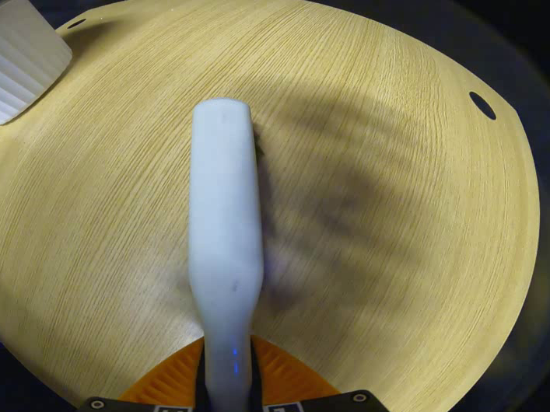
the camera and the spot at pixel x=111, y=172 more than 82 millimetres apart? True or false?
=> True.
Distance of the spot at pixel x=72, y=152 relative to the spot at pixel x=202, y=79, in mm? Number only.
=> 135
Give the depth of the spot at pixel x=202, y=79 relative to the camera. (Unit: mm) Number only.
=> 188
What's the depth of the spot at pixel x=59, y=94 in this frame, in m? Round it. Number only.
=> 0.17
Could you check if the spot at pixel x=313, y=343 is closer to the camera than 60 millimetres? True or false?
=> False.
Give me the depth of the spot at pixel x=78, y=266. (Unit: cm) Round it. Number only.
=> 14
